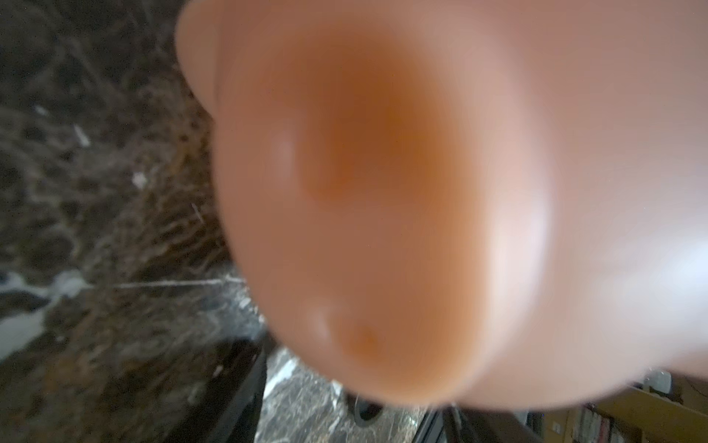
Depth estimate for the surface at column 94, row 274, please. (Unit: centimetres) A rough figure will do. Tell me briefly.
The depth of the surface at column 94, row 274 is 6 centimetres.
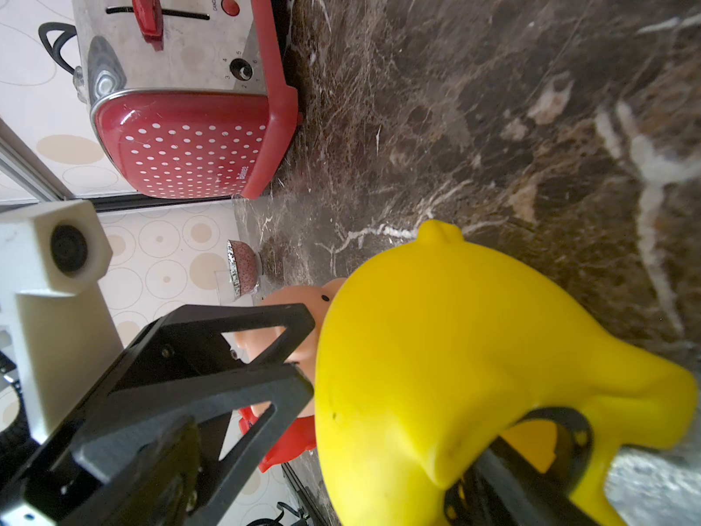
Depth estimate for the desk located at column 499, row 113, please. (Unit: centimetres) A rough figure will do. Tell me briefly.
The depth of the desk located at column 499, row 113 is 13 centimetres.
